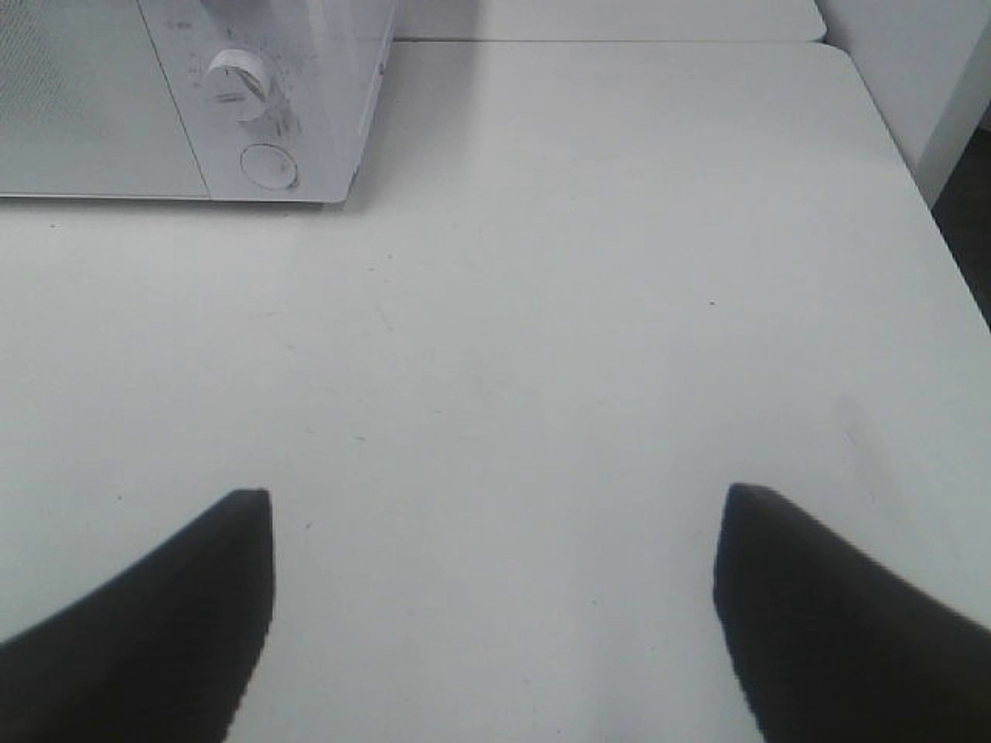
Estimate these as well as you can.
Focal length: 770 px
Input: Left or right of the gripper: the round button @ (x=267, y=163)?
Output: left
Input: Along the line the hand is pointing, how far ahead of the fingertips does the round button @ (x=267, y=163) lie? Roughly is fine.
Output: approximately 41 cm
